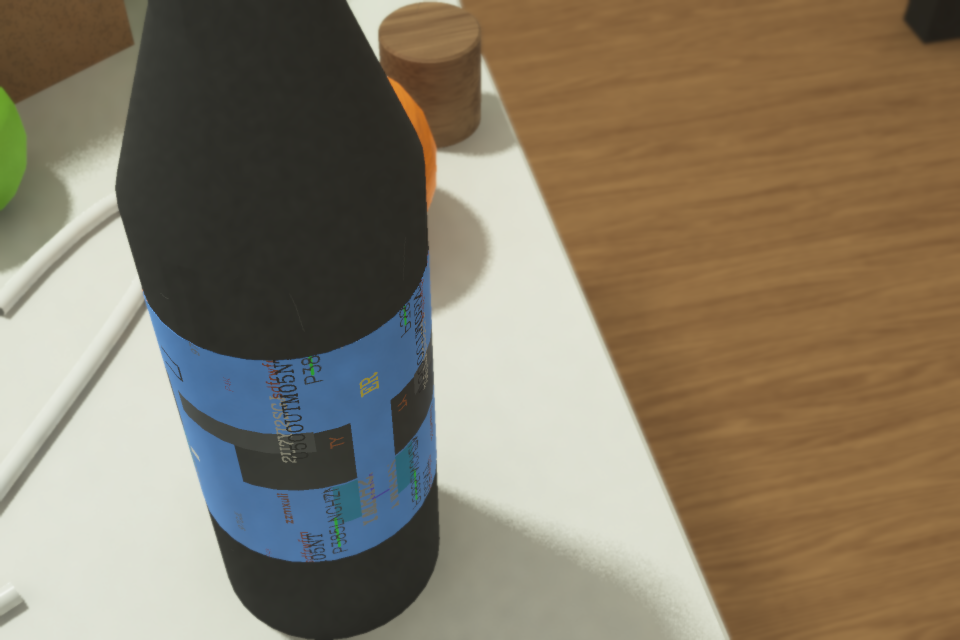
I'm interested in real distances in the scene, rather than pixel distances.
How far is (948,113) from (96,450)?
1828 mm

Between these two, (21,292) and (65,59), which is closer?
(21,292)

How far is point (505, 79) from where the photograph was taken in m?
1.983

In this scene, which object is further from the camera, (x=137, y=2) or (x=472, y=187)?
(x=137, y=2)

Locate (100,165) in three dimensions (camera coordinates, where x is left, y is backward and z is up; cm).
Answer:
(14.0, -44.5, 5.7)

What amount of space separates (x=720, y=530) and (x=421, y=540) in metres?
1.155

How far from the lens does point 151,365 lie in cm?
38.2

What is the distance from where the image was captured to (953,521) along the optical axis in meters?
1.421

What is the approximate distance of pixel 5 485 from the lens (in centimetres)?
34.6

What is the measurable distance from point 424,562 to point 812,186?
1.599 metres

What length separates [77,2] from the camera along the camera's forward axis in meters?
0.465

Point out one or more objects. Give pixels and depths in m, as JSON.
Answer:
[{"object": "cylinder", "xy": [436, 65], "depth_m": 0.423}]

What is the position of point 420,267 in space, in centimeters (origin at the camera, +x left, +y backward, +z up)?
(1.2, -24.5, 1.1)

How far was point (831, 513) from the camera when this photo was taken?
1428 mm

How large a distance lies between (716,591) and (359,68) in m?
1.232

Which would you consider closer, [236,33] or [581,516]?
[236,33]

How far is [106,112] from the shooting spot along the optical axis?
46.6 cm

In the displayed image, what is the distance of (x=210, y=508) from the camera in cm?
29.6
